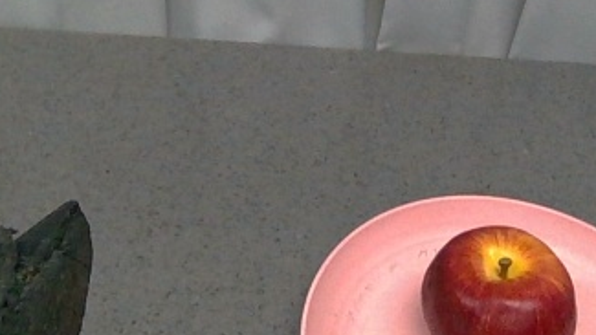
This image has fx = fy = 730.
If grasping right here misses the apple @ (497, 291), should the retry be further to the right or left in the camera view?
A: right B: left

A

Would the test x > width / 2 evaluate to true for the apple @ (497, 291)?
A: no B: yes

B

